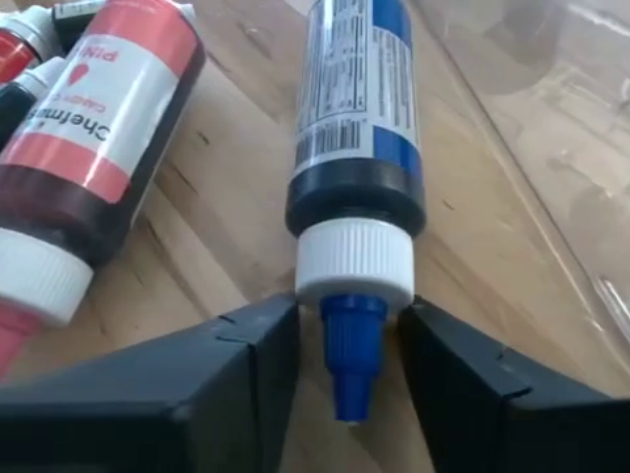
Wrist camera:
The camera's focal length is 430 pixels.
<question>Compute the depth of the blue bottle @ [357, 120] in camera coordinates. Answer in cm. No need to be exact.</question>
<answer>I'd estimate 10cm.</answer>
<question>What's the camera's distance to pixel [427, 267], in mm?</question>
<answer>It's roughly 123mm from the lens.</answer>
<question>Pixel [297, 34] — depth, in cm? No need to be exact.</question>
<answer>17cm or so.</answer>
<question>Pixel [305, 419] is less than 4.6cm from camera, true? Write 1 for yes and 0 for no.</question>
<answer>0</answer>
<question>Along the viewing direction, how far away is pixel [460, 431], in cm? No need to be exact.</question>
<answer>It's about 7cm away.</answer>
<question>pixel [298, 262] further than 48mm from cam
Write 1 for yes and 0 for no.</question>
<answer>1</answer>
